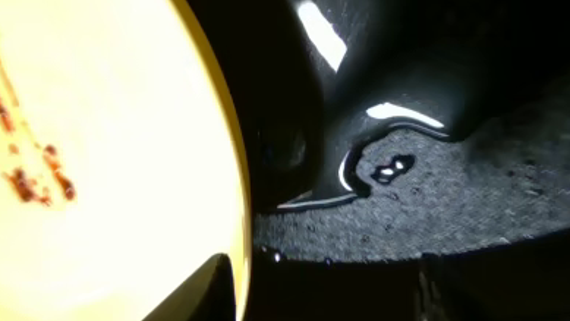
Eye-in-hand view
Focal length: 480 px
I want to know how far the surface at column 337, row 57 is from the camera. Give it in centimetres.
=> around 10.1 cm
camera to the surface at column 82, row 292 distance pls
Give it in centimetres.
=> around 17.5 cm
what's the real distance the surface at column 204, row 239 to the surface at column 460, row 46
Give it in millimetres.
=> around 88 mm
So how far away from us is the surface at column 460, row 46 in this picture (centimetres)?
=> around 8.9 cm
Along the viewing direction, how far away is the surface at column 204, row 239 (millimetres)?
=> around 139 mm
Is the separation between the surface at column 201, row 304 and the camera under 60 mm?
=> no
